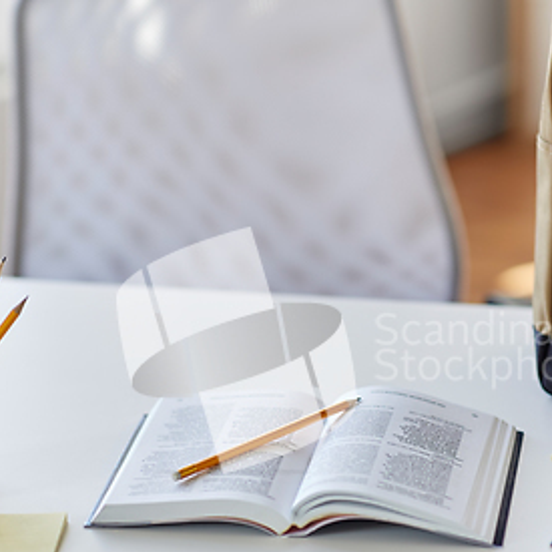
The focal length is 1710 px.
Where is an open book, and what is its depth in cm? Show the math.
Position in the image: (320, 464)
Endpoints: (115, 472), (516, 460)
Apparent span = sqrt((516 - 115)^2 + (472 - 460)^2) = 401 px
Physical span ≈ 25.9 cm
Depth = focal length * physical span / apparent span = 1710 * 25.9 / 401 = 110.4 cm
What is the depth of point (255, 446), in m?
1.14
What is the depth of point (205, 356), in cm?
134.8
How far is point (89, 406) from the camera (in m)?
1.26
